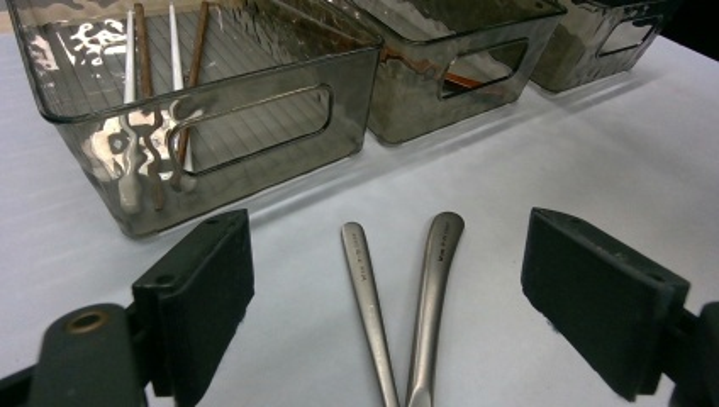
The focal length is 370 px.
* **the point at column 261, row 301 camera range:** 17.4 centimetres.
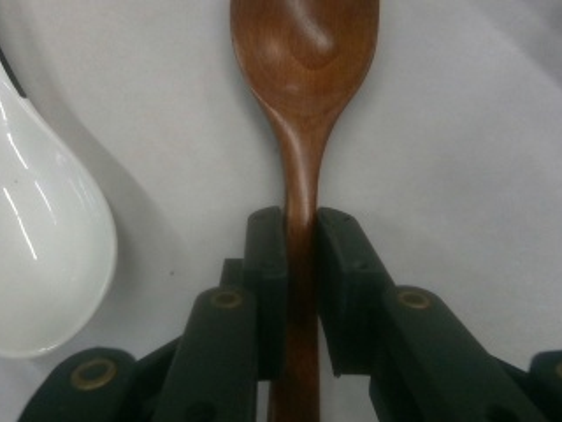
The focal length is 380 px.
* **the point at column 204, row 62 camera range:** 11.7 centimetres.
